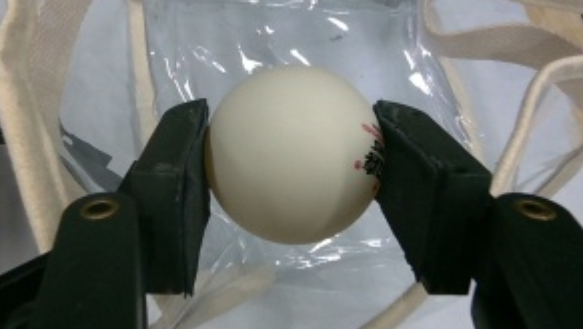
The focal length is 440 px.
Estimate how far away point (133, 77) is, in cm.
29.5
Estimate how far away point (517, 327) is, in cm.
6.2
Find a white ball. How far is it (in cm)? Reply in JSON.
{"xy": [293, 141], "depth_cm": 8.4}
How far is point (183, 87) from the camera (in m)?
0.304
